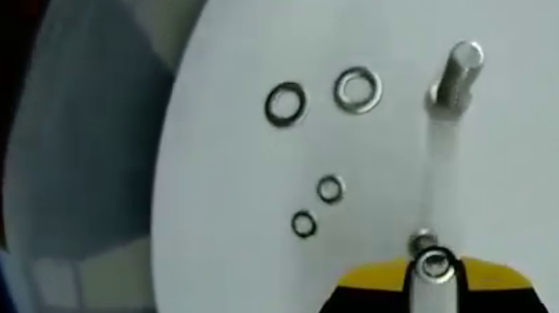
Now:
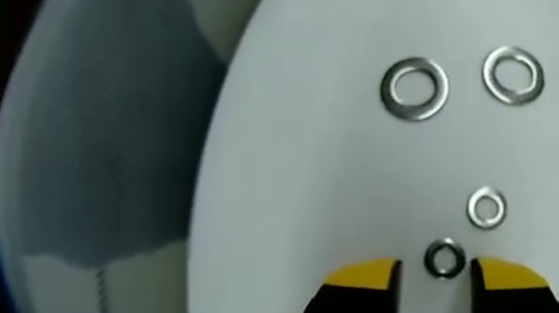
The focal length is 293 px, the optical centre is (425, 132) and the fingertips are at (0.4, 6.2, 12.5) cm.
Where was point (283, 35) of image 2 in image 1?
[206, 64]
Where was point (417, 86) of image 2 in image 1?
[289, 102]
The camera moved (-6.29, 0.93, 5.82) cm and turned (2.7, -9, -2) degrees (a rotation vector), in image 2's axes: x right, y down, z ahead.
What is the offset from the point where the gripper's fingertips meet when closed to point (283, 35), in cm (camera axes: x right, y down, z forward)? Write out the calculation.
In image 1: (206, 64)
Lens distortion: too large to triangulate
Depth by eye ≈ 17.0 cm
Right of the camera ≈ -9.4 cm
Down from the camera ≈ -6.4 cm
From the fingertips = (right, down, depth) − fingertips = (-9.4, -6.4, 17.0) − (0.4, 6.2, 12.5) = (-9.8, -12.6, 4.5) cm
Would the fingertips close on that exact spot? no
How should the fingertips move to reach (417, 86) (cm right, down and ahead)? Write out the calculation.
In image 1: (289, 102)
Lens distortion: too large to triangulate
Depth by eye ≈ 15.4 cm
Right of the camera = (x − centre x) × depth / focal length = (417 − 425) × 15.4 / 293 = -0.4 cm
Down from the camera = (y − centre y) × depth / focal length = (86 − 132) × 15.4 / 293 = -2.4 cm
From the fingertips = (right, down, depth) − fingertips = (-0.4, -2.4, 15.4) − (0.4, 6.2, 12.5) = (-0.8, -8.6, 2.9) cm
Would the fingertips close on that exact spot? no
